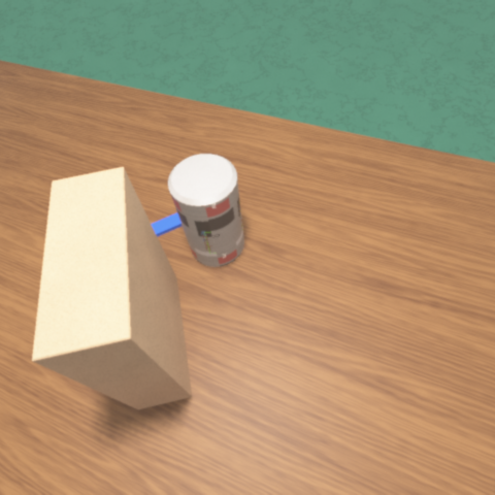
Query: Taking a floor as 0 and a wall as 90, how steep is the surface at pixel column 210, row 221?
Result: 90 degrees
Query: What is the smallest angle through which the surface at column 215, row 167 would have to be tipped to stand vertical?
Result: 90 degrees
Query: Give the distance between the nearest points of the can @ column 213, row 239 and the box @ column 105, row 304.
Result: 31 mm
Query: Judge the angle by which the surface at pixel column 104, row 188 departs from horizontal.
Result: 0 degrees
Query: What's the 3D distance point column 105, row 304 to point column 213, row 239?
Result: 175 mm
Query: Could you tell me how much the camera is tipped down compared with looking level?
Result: 58 degrees
